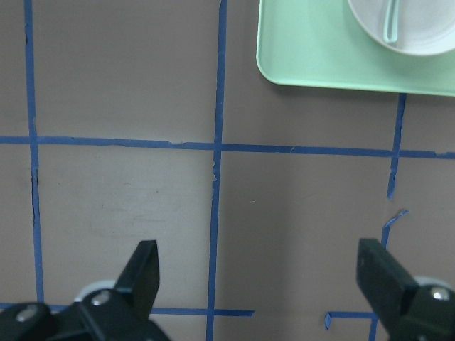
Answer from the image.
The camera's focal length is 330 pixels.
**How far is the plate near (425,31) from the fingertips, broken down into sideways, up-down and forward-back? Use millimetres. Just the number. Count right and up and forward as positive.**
[227, 156, 307]

